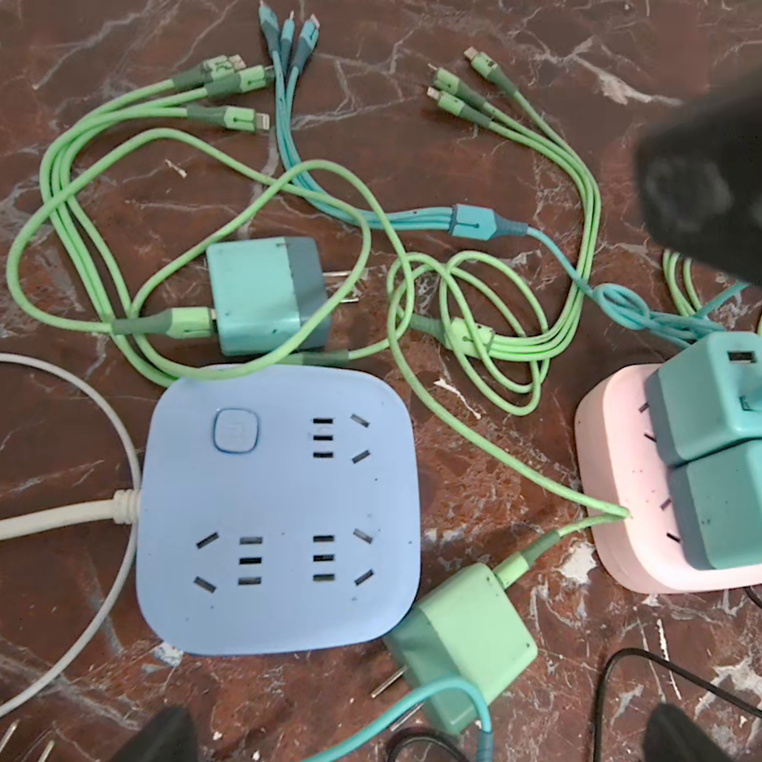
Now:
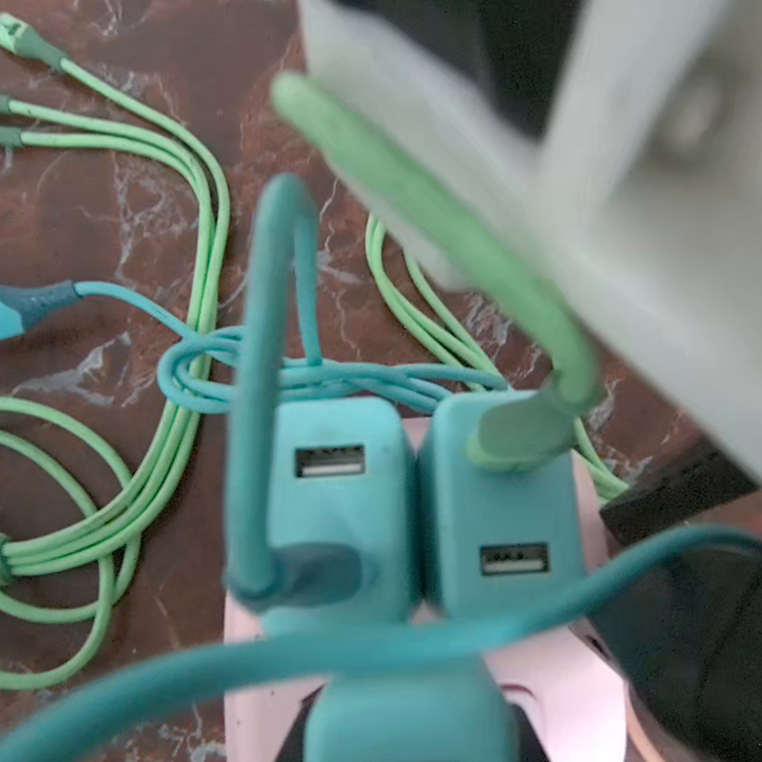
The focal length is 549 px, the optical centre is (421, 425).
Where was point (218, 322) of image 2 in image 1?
[592, 264]
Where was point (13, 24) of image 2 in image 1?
[490, 61]
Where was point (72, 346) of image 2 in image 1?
[510, 247]
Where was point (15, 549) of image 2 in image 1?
[496, 339]
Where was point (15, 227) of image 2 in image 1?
[479, 170]
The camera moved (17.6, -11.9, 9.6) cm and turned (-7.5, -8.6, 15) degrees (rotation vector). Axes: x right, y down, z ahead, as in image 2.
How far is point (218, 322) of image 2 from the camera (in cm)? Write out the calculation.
Same point in image 1: (592, 264)
Lens distortion: small, but non-square pixels can throw off triangulation
Estimated depth ≈ 18.4 cm
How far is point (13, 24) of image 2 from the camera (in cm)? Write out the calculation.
Same point in image 1: (490, 61)
Lens distortion: small, but non-square pixels can throw off triangulation
Estimated depth ≈ 19.9 cm
